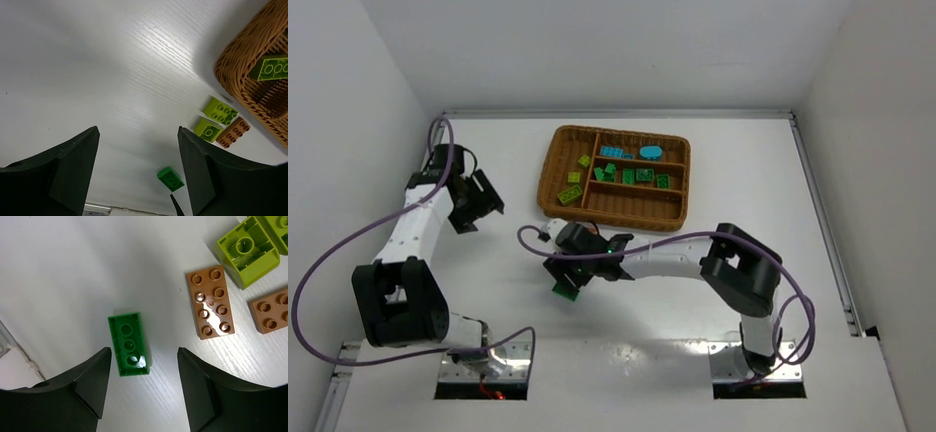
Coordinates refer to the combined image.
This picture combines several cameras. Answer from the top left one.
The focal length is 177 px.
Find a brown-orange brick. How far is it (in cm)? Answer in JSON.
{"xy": [233, 132], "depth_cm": 32.9}
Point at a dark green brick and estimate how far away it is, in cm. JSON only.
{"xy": [170, 178], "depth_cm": 34.7}
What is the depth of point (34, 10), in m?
0.187
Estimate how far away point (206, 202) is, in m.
0.084
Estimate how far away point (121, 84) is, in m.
0.246
